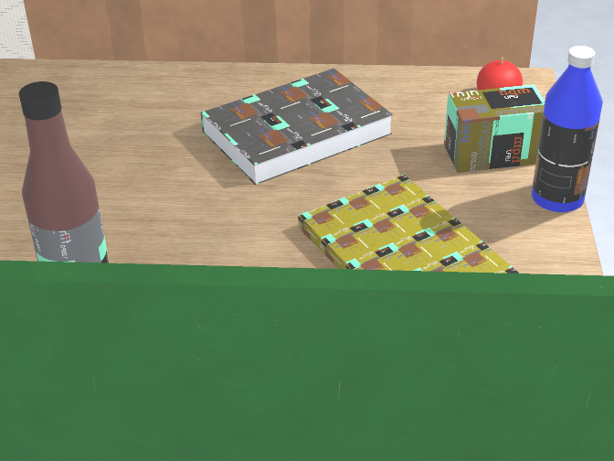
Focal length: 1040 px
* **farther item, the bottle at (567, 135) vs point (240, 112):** Point (240, 112)
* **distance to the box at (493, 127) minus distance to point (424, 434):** 0.60 m
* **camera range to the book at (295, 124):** 1.44 m
